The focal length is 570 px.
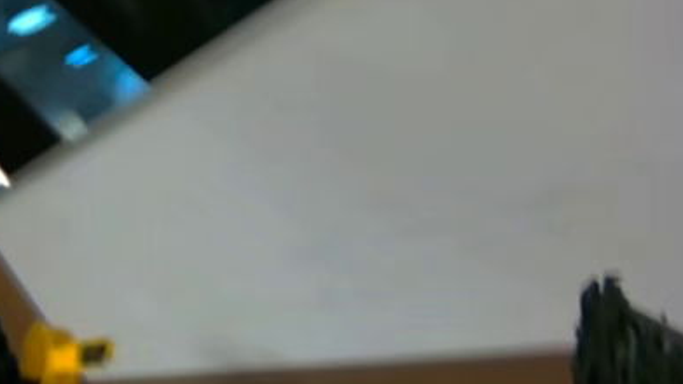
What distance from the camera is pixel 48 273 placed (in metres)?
0.90

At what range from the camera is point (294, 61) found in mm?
505

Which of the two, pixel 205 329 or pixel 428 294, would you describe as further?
pixel 205 329

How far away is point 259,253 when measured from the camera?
0.64 metres

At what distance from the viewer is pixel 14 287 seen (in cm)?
96.1

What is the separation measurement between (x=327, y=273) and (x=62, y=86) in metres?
0.50

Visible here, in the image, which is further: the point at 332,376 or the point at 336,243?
the point at 332,376

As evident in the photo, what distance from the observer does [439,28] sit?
17.12 inches

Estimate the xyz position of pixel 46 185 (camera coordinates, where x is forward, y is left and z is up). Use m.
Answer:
(0.790, 0.434, 0.008)

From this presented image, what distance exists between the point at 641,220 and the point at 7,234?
920 mm

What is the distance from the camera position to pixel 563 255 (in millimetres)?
482

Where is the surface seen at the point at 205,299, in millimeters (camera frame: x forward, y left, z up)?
(730, 178, -139)

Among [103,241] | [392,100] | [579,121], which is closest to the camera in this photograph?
[579,121]

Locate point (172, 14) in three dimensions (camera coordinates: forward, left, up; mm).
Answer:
(666, 209, 218)

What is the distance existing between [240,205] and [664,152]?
15.52 inches

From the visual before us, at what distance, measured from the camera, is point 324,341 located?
26.01 inches

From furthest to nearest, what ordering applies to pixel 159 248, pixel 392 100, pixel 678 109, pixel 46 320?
pixel 46 320 → pixel 159 248 → pixel 392 100 → pixel 678 109

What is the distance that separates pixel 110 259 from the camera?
2.604 ft

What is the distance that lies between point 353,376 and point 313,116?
293mm

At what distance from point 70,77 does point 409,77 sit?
550 mm

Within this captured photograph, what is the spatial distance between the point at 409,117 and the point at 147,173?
34.9 centimetres

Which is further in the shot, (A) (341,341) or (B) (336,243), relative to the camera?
(A) (341,341)

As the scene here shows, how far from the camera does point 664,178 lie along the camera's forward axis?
422 mm
